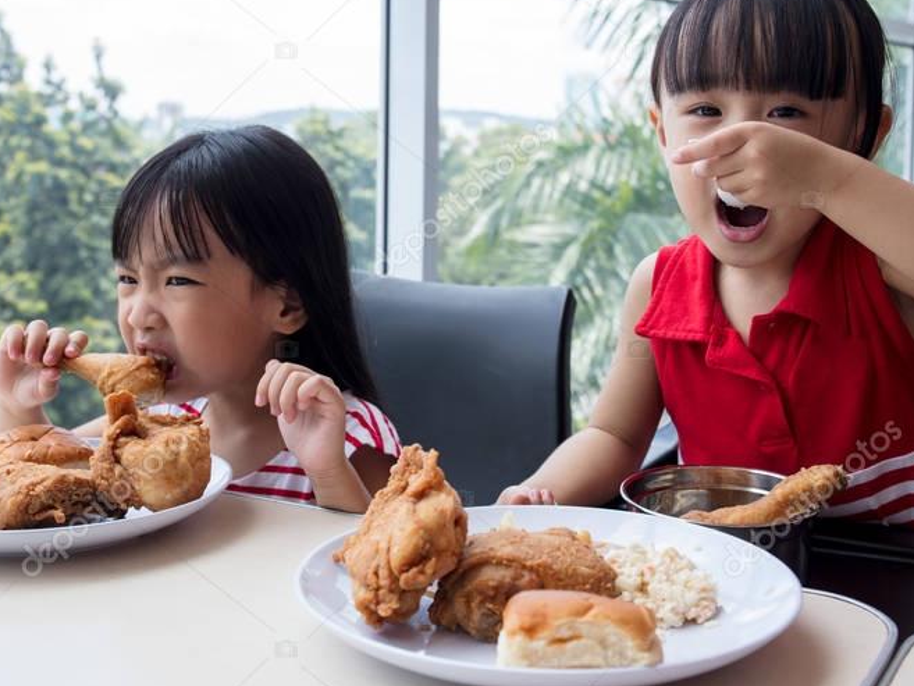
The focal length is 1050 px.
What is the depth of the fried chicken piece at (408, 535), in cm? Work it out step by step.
Endpoints: (445, 475), (356, 612)
True size ~ 10.2 cm
Size in the image = sqrt((445 - 356)**2 + (612 - 475)**2) = 163 px
Depth = focal length * true size / size in the image = 1050 * 10.2 / 163 = 65.7 cm
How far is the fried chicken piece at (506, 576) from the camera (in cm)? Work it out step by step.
Endpoints: (428, 617), (600, 552)
True size ~ 11.7 cm
Size in the image = sqrt((600 - 428)**2 + (617 - 552)**2) = 184 px
Depth = focal length * true size / size in the image = 1050 * 11.7 / 184 = 66.8 cm
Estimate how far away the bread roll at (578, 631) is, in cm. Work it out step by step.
Endpoints: (497, 639), (660, 638)
True size ~ 9.1 cm
Size in the image = sqrt((660 - 497)**2 + (639 - 638)**2) = 163 px
Depth = focal length * true size / size in the image = 1050 * 9.1 / 163 = 58.6 cm
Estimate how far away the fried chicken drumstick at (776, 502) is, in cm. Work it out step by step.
Endpoints: (691, 522), (840, 466)
True size ~ 13.2 cm
Size in the image = sqrt((840 - 691)**2 + (522 - 466)**2) = 159 px
Depth = focal length * true size / size in the image = 1050 * 13.2 / 159 = 87.2 cm
